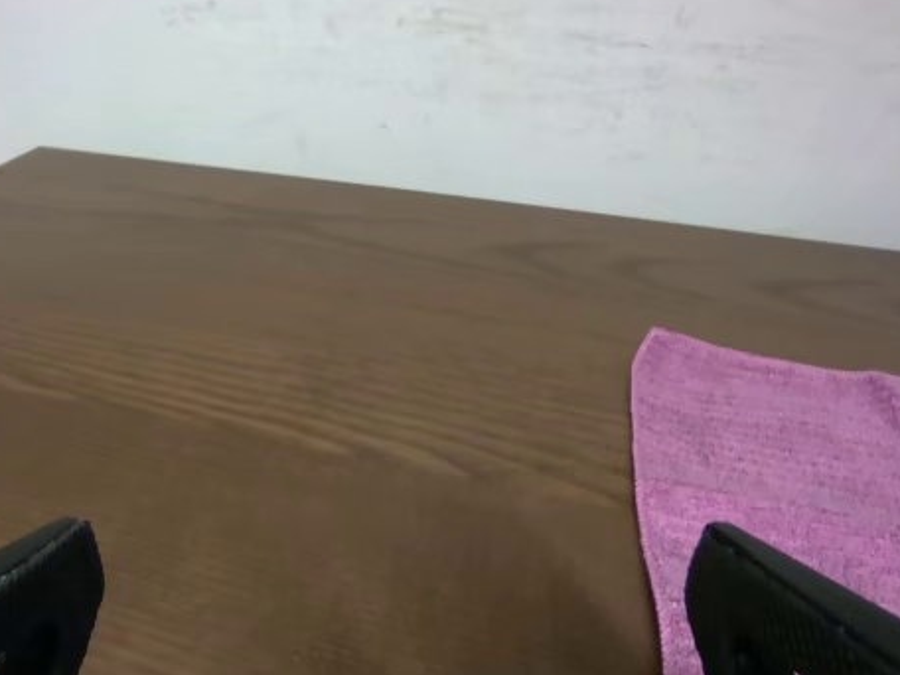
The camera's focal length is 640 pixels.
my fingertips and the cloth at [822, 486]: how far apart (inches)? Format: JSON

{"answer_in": 12.6}

